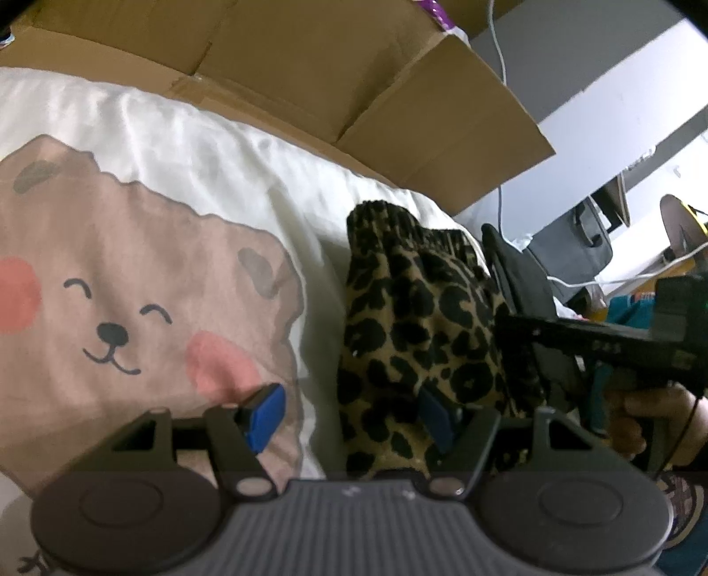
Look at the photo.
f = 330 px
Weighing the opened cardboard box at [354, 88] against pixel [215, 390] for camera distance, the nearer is pixel [215, 390].
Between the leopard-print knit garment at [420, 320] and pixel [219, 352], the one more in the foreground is pixel [219, 352].
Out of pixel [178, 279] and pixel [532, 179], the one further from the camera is pixel [532, 179].
